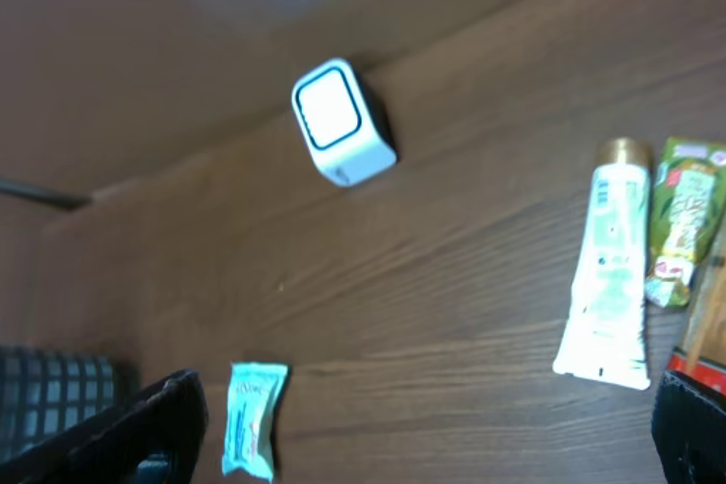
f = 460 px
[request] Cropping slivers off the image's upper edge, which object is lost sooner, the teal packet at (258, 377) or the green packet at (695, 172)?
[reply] The green packet
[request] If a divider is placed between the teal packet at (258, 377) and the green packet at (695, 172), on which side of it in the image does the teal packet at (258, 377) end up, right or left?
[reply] Left
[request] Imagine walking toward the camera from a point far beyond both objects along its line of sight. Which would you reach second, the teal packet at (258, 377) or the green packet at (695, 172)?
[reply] The green packet
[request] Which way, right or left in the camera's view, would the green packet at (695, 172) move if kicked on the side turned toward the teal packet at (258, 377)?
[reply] Right
